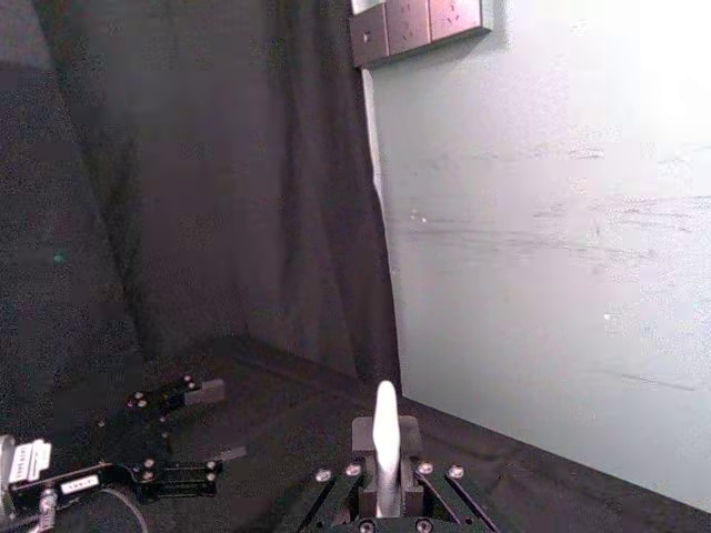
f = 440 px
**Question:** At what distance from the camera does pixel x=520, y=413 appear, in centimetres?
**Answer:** 79.7 cm

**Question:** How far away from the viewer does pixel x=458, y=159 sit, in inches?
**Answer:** 29.8 in

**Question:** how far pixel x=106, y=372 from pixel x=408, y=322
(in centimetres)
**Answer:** 57.0 cm

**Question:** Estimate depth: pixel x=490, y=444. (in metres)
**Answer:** 0.450 m

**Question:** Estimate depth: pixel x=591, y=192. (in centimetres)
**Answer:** 62.6 cm

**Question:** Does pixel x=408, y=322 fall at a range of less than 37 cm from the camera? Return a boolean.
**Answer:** false

